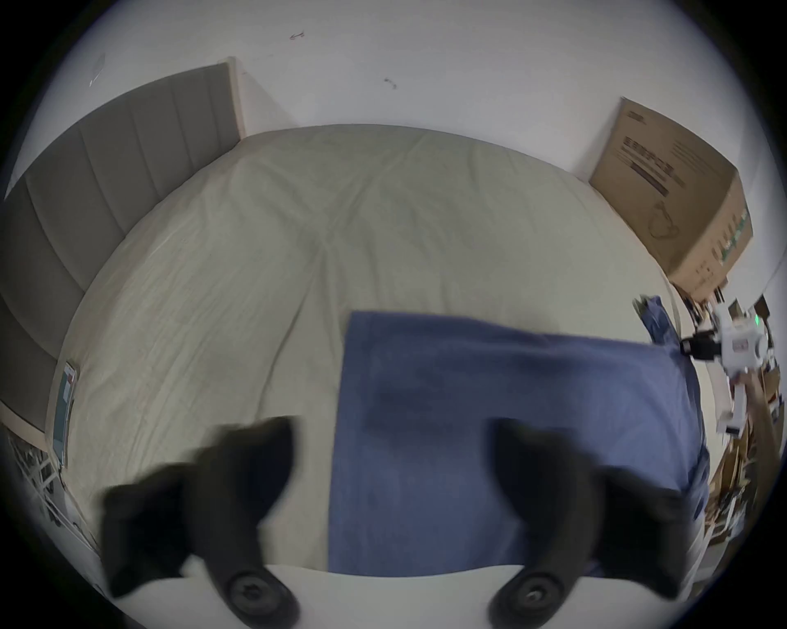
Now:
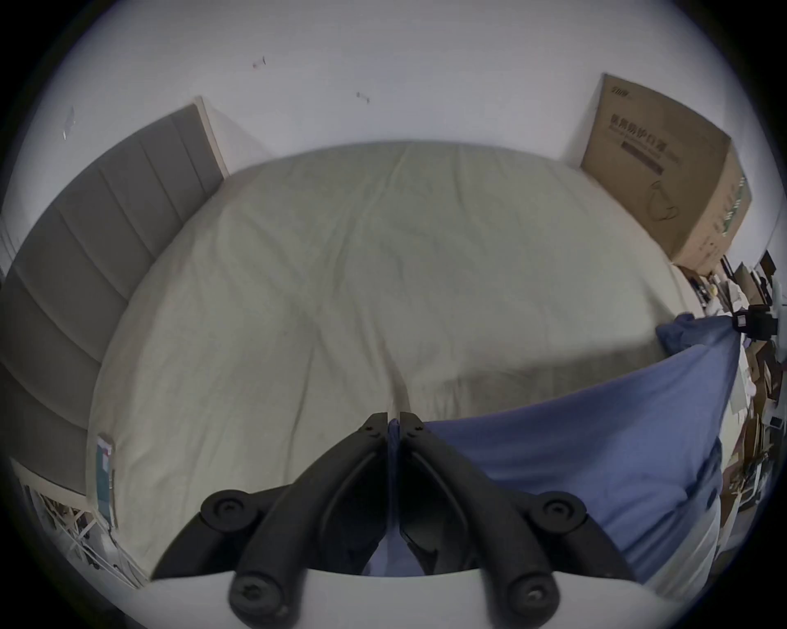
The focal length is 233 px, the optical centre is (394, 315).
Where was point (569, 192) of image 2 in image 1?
[575, 197]
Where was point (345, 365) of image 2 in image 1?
[350, 289]
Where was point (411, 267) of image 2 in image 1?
[425, 219]
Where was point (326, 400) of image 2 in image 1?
[324, 320]
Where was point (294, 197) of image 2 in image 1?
[313, 155]
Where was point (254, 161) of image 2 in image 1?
[273, 127]
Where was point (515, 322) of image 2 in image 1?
[523, 280]
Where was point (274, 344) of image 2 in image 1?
[276, 265]
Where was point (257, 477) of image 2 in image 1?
[226, 404]
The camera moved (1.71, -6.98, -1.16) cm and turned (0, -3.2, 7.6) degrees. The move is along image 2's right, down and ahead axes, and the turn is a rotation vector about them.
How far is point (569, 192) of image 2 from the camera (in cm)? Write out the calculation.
In image 1: (575, 197)
Lens distortion: too large to triangulate
Estimated depth ~ 46.3 cm
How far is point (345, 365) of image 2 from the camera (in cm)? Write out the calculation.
In image 1: (350, 289)
Lens distortion: small
Corrected for the turn = (350, 289) rotated by (0, 3.2, -7.6) degrees = (360, 294)
Disparity in y = 294 - 365 = -71 px
Pixels from centre = 294 - 315 = -21 px
Depth = (focal length * move down - pixels from centre * move ahead) / disparity = (233 * (-6.98) - (-21) * (-1.16)) / (-71) = (-1626.34 - 24.36) / (-71) = -1650.7 / (-71) = 23.2 cm
